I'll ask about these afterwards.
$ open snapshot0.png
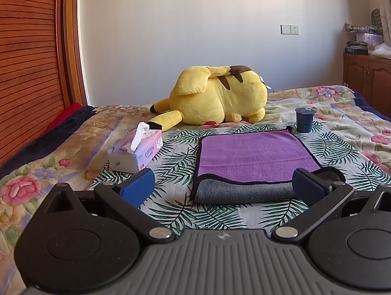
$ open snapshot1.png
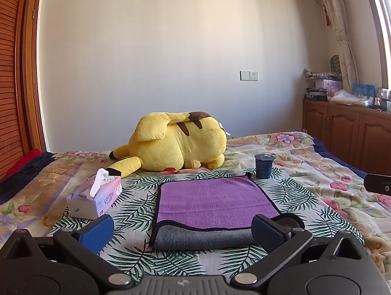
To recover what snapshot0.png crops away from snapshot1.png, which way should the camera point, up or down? Up.
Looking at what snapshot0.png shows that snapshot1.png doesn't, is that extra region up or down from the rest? Down.
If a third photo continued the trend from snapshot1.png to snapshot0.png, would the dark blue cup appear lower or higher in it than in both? Higher.
